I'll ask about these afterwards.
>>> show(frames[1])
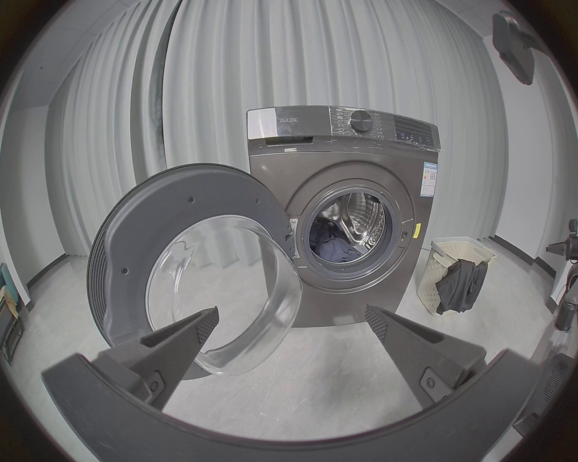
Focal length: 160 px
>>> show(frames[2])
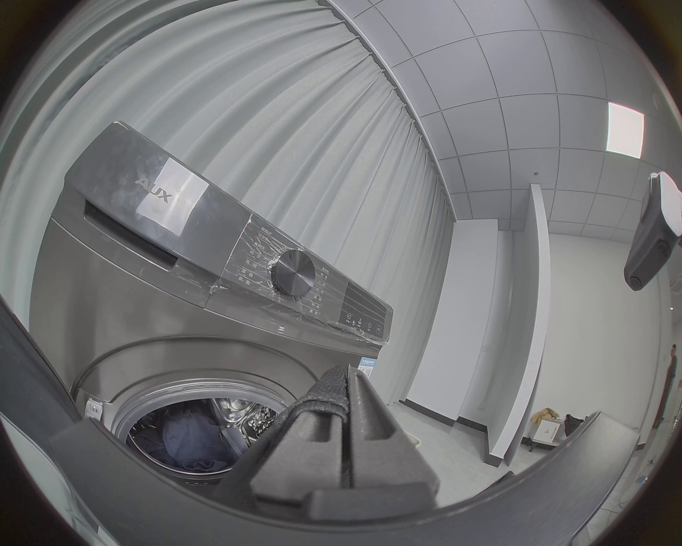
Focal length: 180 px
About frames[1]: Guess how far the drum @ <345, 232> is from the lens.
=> Close to 77.2 cm.
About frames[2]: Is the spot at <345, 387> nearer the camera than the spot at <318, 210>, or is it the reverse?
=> The spot at <345, 387>, it seems.
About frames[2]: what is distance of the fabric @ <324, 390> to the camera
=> 6.3 cm from the camera.
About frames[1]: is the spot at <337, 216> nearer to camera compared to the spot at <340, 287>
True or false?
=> false
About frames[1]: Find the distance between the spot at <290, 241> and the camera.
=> It's roughly 42.1 cm from the lens.
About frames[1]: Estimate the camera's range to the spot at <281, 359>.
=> It's roughly 51.3 cm from the lens.
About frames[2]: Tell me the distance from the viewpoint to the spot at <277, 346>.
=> I'd say 23.3 cm.
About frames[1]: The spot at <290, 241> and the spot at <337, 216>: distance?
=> About 40.6 cm apart.
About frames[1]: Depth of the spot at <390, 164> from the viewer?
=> That's 37.3 cm.
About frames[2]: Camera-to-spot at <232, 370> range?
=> It's about 20.2 cm away.
